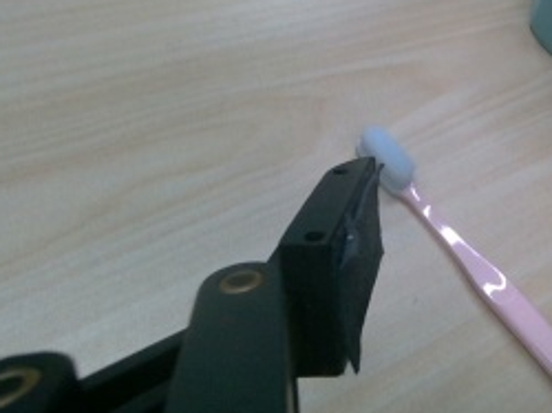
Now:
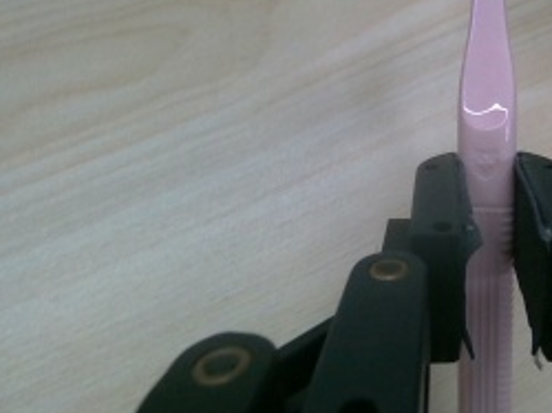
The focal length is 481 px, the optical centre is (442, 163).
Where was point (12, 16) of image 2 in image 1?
[122, 119]
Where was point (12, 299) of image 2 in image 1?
[114, 347]
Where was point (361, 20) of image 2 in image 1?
[393, 113]
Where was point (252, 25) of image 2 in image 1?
[307, 119]
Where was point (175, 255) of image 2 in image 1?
hidden
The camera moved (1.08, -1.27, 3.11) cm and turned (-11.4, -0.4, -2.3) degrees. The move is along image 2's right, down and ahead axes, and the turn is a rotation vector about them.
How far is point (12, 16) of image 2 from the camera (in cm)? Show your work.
In image 1: (122, 119)
Lens distortion: small
Corrected for the turn = (122, 119) rotated by (11.4, 0.4, 2.3) degrees = (118, 6)
Disparity in x = 118 − 12 = 106 px
Pixels from centre = 118 − 442 = -324 px
Depth = (focal length × move right − pixels from centre × move ahead) / disparity = (481 × 1.08 − (-324) × 3.11) / 106 = (519.48 − (-1007.64)) / 106 = 1527.12 / 106 = 14.4 cm
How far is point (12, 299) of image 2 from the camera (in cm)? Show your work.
In image 1: (114, 347)
Lens distortion: small
Corrected for the turn = (114, 347) rotated by (11.4, 0.4, 2.3) degrees = (130, 231)
Disparity in x = 130 − 12 = 118 px
Pixels from centre = 130 − 442 = -312 px
Depth = (focal length × move right − pixels from centre × move ahead) / disparity = (481 × 1.08 − (-312) × 3.11) / 118 = (519.48 − (-970.32)) / 118 = 1489.8 / 118 = 12.6 cm
